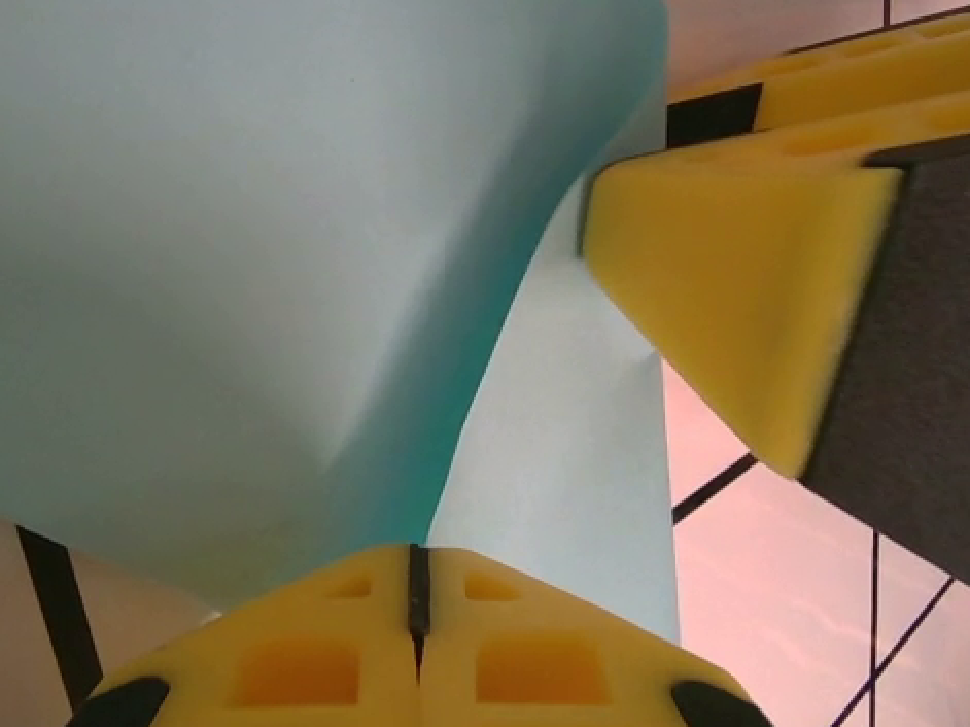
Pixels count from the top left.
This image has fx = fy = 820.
Determine whether the curled sheet at (180, 118) is within 100 mm of the end-effector fingertips. Yes or no?
Answer: Yes.
